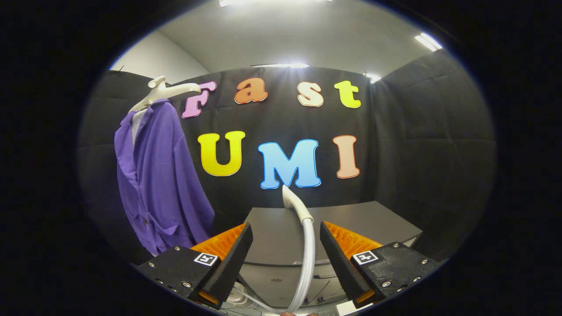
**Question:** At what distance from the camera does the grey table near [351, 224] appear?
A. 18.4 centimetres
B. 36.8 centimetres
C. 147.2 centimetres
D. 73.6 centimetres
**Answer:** B. 36.8 centimetres

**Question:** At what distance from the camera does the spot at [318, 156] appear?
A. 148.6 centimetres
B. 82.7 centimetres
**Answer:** B. 82.7 centimetres

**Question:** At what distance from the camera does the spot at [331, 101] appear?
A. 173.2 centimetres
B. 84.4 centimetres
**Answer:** B. 84.4 centimetres

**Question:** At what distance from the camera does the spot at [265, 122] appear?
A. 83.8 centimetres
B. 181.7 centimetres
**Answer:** A. 83.8 centimetres

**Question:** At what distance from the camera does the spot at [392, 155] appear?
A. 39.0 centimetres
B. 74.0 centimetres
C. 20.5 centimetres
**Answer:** B. 74.0 centimetres

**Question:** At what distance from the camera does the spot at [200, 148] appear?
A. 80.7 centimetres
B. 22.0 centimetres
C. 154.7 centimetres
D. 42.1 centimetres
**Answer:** A. 80.7 centimetres

